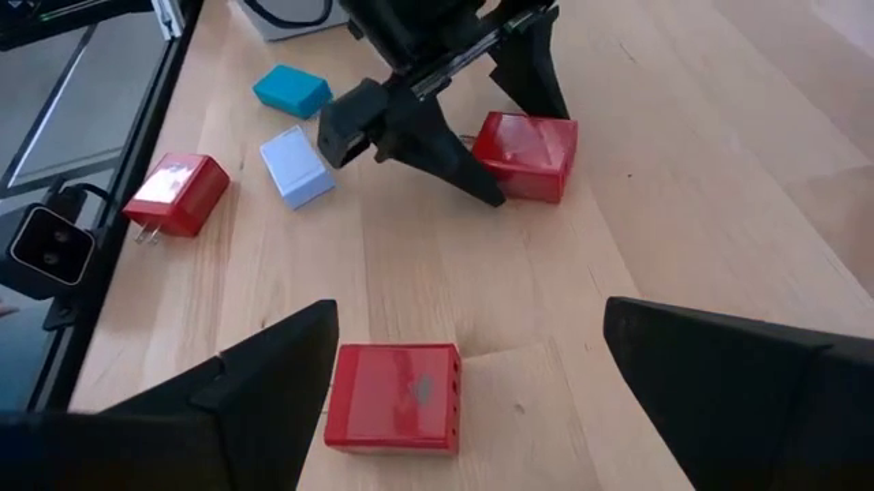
Input: In the wrist camera image, which vertical direction is the red block located at [396, 401] from the small lavender-white block located at [302, 176]? Reply with down or up.
Output: down
Input: If the red block located at [396, 401] were pushed to the small lavender-white block located at [302, 176], would it move closer to the viewer or farther from the viewer?
Output: farther
Input: Which way sideways should the small lavender-white block located at [302, 176] move so that it sits halfway across the photo horizontally?
Output: right
Input: In the camera view, which horizontal direction from the gripper is the red block located at [396, 401] in?
Output: left
